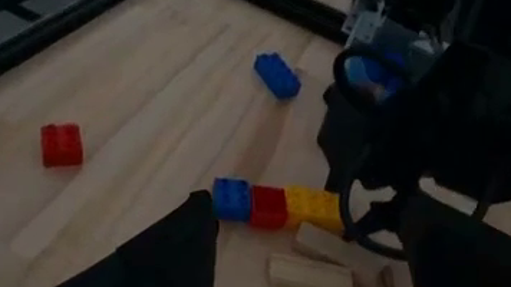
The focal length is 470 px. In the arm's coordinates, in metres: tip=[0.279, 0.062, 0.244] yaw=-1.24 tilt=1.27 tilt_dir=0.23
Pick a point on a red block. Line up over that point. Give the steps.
Red block: at (61, 135)
Going straight down, the gripper lands: below the image
Offset right in the image ≈ -0.133 m
Offset up in the image ≈ 0.242 m
Image right, in the arm's axes = (cos(yaw), sin(yaw)) = (cos(-1.24), sin(-1.24)) = (0.325, -0.946)
Image up, in the arm's axes = (-sin(yaw), cos(yaw)) = (0.946, 0.325)
Move = offset right × image right + offset up × image up = -0.133 × (0.325, -0.946) + 0.242 × (0.946, 0.325) = (0.186, 0.204) m
New position = tip + move = (0.279, 0.062) + (0.186, 0.204) = (0.465, 0.266) m
Distance to move = √(0.186² + 0.204²) = 0.276 m
Lined up already (within 0.02 m)? 0.276 ≥ 0.02, so no
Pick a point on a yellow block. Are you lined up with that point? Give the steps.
Yellow block: at (309, 203)
Going straight down, the gripper lands: below the image
Offset right in the image ≈ 0.094 m
Offset up in the image ≈ 0.227 m
Image right, in the arm's axes = (cos(yaw), sin(yaw)) = (cos(-1.24), sin(-1.24)) = (0.325, -0.946)
Image up, in the arm's axes = (-sin(yaw), cos(yaw)) = (0.946, 0.325)
Move = offset right × image right + offset up × image up = 0.094 × (0.325, -0.946) + 0.227 × (0.946, 0.325) = (0.245, -0.015) m
New position = tip + move = (0.279, 0.062) + (0.245, -0.015) = (0.524, 0.047) m
Distance to move = √(0.245² + (-0.015)²) = 0.245 m
Lined up (within 0.02 m)? 0.245 ≥ 0.02, so no
